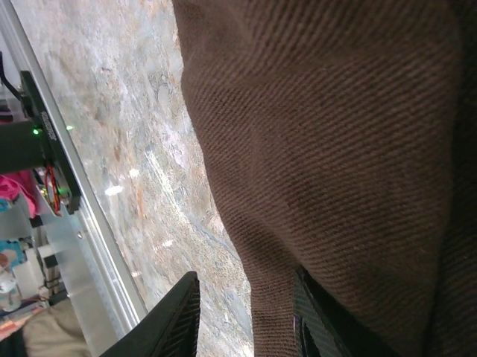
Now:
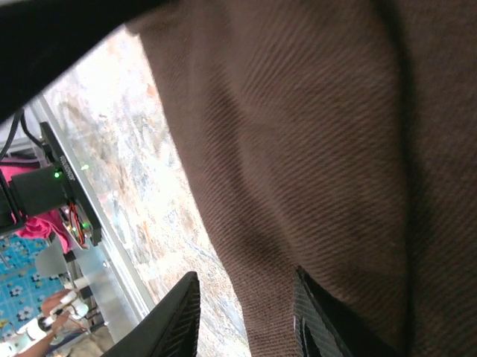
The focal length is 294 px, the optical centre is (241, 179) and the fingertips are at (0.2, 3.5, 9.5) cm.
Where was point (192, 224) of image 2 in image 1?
[206, 205]
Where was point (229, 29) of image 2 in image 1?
out of view
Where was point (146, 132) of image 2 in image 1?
[164, 92]
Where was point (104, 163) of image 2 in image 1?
[98, 124]
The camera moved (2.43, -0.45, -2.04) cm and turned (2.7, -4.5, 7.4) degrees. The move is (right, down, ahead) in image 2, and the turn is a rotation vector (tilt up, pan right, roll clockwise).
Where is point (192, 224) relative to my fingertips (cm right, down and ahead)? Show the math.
Match in image 1: (206, 205)
Lens distortion: small
Corrected for the turn = (206, 205) rotated by (-2.7, 4.5, -7.4) degrees = (234, 222)
Disparity in x = 234 - 192 = 42 px
Pixels from centre = 234 - 241 = -7 px
Depth = (focal length * move right - pixels from centre * move ahead) / disparity = (294 * 2.43 - (-7) * (-2.04)) / 42 = (714.42 - 14.28) / 42 = 700.14 / 42 = 16.7 cm
Right of the camera = (x - centre x) * depth / focal length = (192 - 241) * 16.7 / 294 = -2.8 cm
Down from the camera = (y - centre y) * depth / focal length = (224 - 179) * 16.7 / 294 = 2.6 cm
From the fingertips = (right, down, depth) - fingertips = (-2.8, 2.6, 16.7) - (0.2, 3.5, 9.5) = (-3.0, -0.9, 7.2) cm
Would closing now pinch that exact spot? no
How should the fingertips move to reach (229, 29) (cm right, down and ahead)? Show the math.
Match in image 1: out of view, so can't triangulate
Estimated depth ~ 9.1 cm
Right of the camera = (x - centre x) * depth / focal length = (229 - 241) * 9.1 / 294 = -0.4 cm
Down from the camera = (y - centre y) * depth / focal length = (29 - 179) * 9.1 / 294 = -4.6 cm
From the fingertips = (right, down, depth) - fingertips = (-0.4, -4.6, 9.1) - (0.2, 3.5, 9.5) = (-0.6, -8.1, -0.4) cm
Would closing now pinch that exact spot? no
